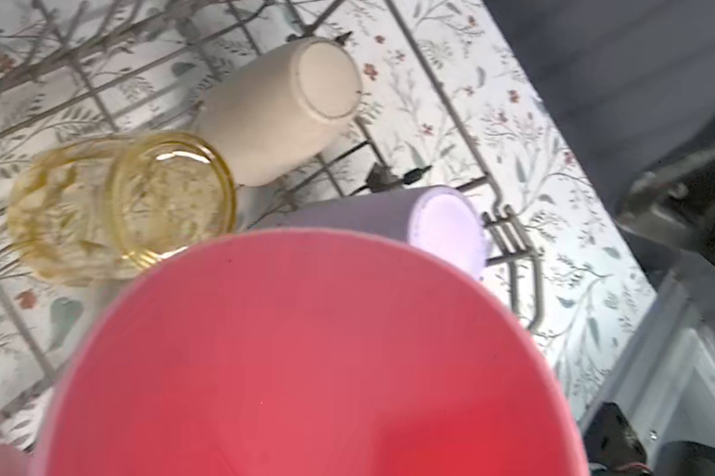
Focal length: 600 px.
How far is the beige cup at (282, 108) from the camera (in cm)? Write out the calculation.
True size ≈ 6.6 cm
Opposite edges: (252, 63), (313, 154)
Apparent size = √((313 − 252)² + (154 − 63)²) = 110 px
Depth = focal length × true size ÷ apparent size = 600 × 6.6 ÷ 110 = 36.0 cm
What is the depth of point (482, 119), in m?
0.639
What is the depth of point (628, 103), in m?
0.673
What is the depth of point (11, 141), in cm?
39.8
